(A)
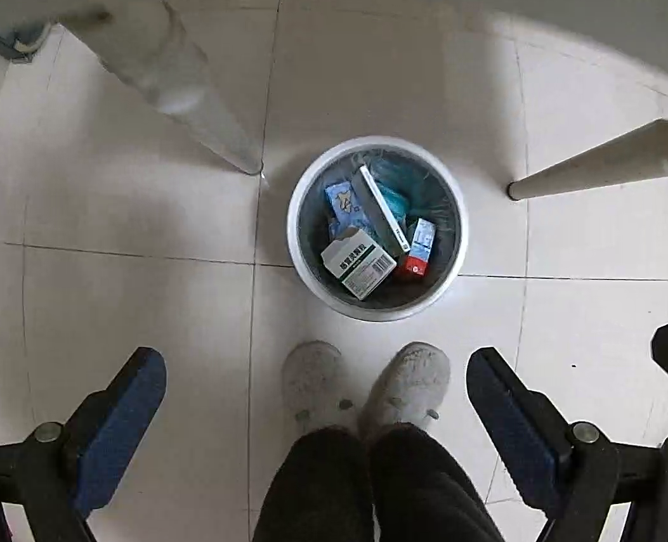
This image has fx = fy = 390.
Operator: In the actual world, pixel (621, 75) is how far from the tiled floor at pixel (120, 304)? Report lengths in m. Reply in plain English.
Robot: They're about 1.417m apart.
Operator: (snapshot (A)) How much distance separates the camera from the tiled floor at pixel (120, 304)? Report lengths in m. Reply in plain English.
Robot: 0.725m or so.
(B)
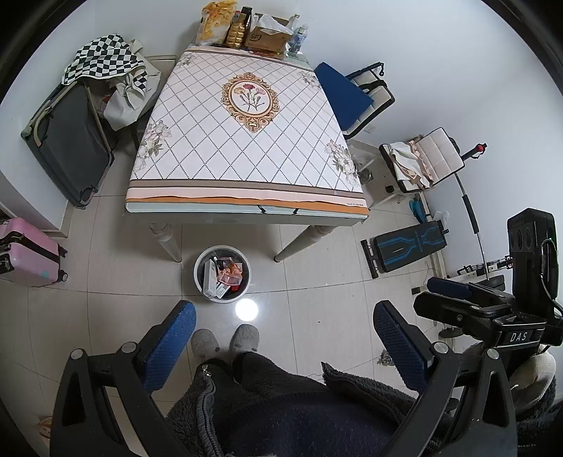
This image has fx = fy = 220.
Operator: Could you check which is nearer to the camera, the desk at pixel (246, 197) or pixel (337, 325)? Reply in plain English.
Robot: The desk at pixel (246, 197) is closest.
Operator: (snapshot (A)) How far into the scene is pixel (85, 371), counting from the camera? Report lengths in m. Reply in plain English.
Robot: Depth: 0.728m.
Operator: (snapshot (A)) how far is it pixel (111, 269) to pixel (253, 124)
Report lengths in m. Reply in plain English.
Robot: Roughly 0.425m.
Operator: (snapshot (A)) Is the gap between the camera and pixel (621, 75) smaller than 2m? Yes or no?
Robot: Yes
